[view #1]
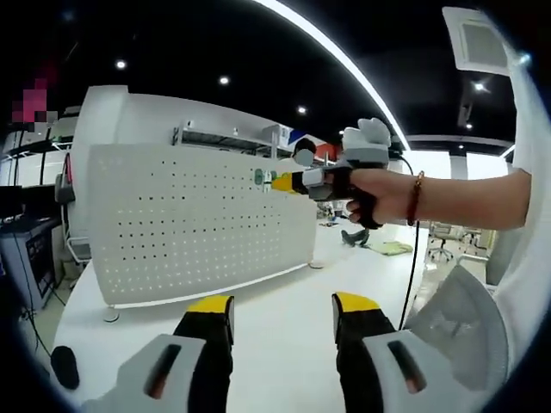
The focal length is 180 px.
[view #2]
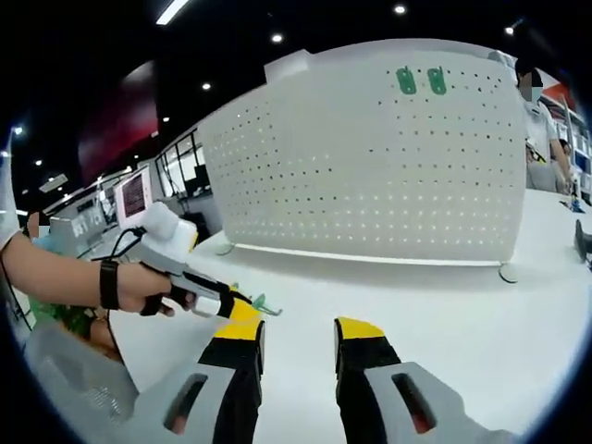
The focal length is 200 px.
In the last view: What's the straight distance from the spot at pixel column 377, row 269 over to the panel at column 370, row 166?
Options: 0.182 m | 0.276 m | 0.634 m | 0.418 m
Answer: 0.182 m
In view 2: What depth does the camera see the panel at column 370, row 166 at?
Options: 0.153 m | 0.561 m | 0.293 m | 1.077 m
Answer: 0.293 m
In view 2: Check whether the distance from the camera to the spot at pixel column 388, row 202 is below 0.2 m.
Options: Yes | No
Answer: No
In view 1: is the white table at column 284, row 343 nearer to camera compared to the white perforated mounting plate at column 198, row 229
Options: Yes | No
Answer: Yes
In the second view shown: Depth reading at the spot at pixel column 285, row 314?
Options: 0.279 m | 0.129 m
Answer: 0.279 m
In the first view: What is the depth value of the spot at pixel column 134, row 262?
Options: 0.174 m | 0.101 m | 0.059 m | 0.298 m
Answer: 0.298 m
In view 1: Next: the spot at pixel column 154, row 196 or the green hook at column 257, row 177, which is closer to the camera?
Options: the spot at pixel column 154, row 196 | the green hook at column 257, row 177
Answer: the spot at pixel column 154, row 196
